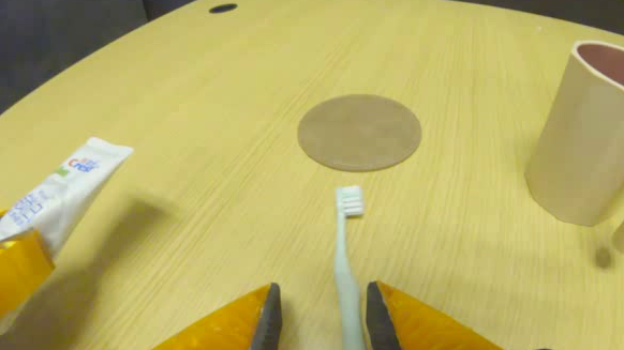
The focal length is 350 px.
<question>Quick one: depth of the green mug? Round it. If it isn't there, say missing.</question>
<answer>missing</answer>
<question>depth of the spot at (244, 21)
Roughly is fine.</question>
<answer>From where the picture was taken, the spot at (244, 21) is about 481 mm away.</answer>
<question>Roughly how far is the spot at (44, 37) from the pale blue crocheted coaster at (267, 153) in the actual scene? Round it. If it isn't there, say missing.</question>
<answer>missing</answer>
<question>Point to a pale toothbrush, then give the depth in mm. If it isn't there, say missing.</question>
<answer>(347, 310), 149 mm</answer>
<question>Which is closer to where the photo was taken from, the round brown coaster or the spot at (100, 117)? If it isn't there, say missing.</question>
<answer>Depth-wise, of the round brown coaster and the spot at (100, 117), the nearer is the round brown coaster.</answer>
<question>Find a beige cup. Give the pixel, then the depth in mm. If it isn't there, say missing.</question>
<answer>(604, 134), 123 mm</answer>
